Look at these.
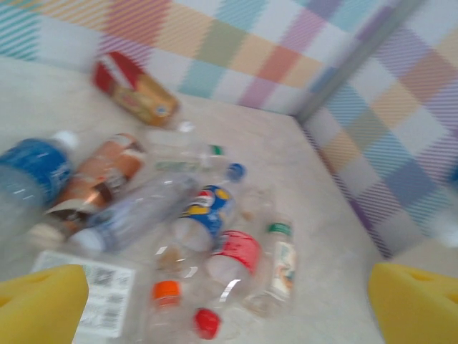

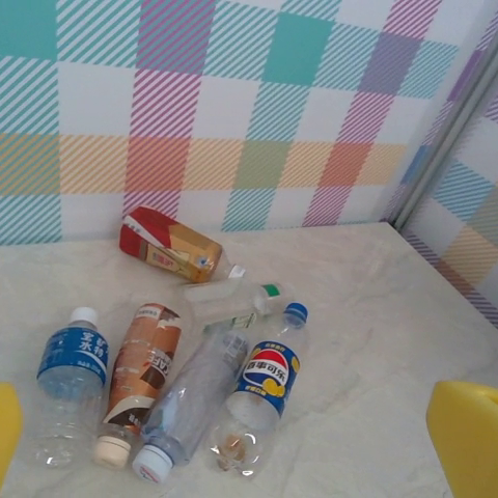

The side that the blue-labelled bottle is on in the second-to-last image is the left.
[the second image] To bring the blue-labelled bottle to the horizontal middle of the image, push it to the right.
